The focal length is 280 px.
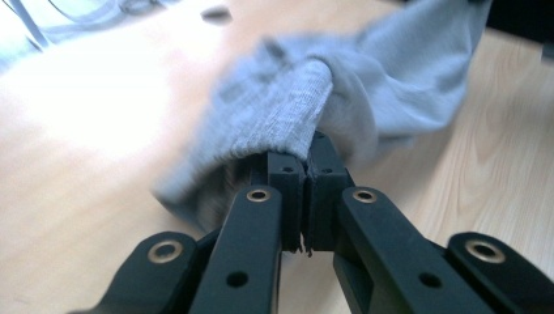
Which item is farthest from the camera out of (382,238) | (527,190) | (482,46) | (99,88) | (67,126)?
(482,46)

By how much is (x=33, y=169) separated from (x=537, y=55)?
24.73 inches

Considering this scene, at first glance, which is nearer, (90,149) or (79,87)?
(90,149)

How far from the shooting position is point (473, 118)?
31.5cm

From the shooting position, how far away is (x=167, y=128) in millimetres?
290

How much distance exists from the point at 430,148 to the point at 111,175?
305mm

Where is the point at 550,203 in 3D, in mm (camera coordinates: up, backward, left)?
(-41, -247, -240)

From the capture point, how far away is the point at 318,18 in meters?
0.452

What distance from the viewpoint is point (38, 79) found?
1.102 ft

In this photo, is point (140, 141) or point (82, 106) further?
point (82, 106)

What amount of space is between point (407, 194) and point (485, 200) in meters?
0.069

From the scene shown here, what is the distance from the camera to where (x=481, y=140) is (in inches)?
11.53

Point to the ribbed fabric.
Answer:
[288,111]

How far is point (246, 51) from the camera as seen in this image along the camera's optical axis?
386 millimetres

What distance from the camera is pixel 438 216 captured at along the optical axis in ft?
0.776

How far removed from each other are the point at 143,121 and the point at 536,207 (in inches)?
14.89

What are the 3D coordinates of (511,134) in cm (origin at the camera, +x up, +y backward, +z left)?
(2.5, -30.1, -25.1)

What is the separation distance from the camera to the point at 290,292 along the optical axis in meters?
0.196
